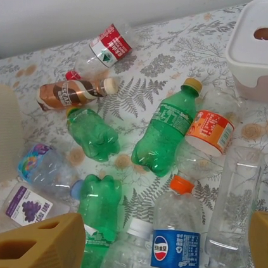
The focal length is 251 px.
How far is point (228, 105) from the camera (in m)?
0.36
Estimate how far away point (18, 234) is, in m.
0.07
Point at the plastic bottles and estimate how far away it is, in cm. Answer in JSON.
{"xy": [163, 132], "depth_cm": 35.9}
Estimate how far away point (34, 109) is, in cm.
59.3
